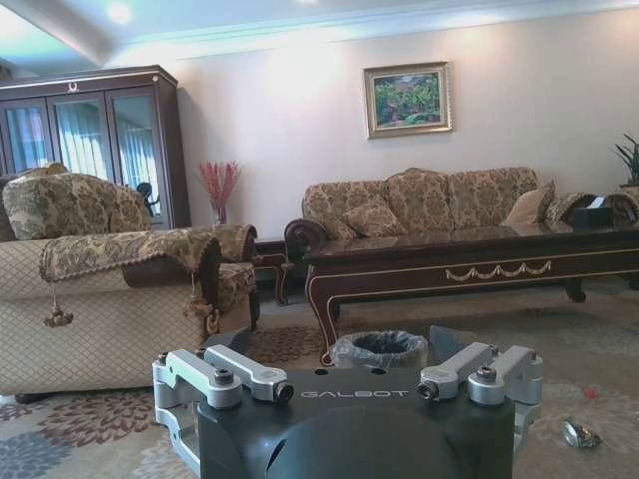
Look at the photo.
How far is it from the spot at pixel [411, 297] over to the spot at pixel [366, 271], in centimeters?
Around 129 cm
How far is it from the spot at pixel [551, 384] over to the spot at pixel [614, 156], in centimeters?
Around 335 cm
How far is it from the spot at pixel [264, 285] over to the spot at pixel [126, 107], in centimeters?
Around 204 cm
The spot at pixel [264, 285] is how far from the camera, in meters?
Around 3.73 m
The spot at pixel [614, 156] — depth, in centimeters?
Around 375 cm
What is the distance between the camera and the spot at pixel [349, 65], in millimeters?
Around 3808 mm
